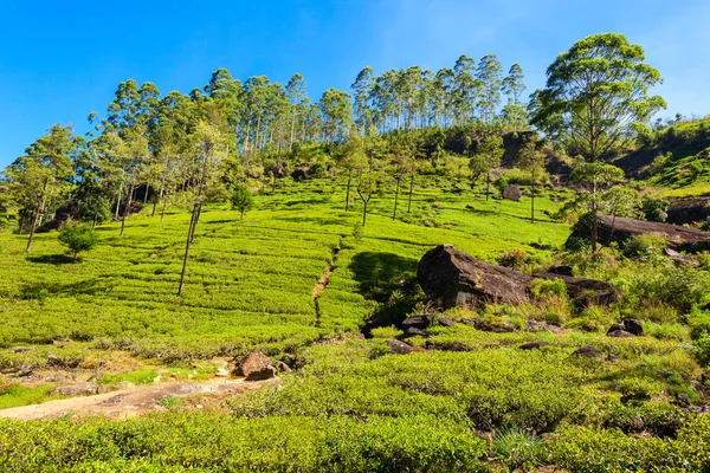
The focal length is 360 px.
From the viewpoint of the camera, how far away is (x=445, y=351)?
1510cm

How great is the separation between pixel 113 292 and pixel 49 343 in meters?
7.82

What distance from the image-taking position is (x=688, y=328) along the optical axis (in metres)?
14.9

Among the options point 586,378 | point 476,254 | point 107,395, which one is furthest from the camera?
point 476,254

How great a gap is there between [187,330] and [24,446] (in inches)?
765

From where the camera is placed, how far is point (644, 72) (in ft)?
92.8

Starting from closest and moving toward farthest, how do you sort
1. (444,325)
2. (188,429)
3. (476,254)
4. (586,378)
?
(188,429) → (586,378) → (444,325) → (476,254)

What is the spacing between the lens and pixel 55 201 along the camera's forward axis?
62.0 m

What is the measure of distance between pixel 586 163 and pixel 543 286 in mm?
12826

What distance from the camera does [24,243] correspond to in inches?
1796

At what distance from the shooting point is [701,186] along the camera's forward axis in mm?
66750

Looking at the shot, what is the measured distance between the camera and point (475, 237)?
162 feet

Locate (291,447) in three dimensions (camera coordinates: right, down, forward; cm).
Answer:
(-121, 404, 692)

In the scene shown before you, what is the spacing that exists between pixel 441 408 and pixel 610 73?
31.8 meters

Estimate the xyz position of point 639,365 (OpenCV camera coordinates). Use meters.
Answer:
(8.51, 3.88, 10.84)

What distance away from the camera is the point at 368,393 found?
10156 millimetres

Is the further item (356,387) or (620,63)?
(620,63)

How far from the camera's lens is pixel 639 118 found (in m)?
28.8

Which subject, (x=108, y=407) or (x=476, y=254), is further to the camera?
(x=476, y=254)

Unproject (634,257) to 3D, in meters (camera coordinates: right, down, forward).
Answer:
(21.43, 1.59, 27.75)

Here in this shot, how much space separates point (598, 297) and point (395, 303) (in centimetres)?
1348

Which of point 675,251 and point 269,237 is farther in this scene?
point 269,237

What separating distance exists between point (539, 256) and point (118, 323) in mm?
37173
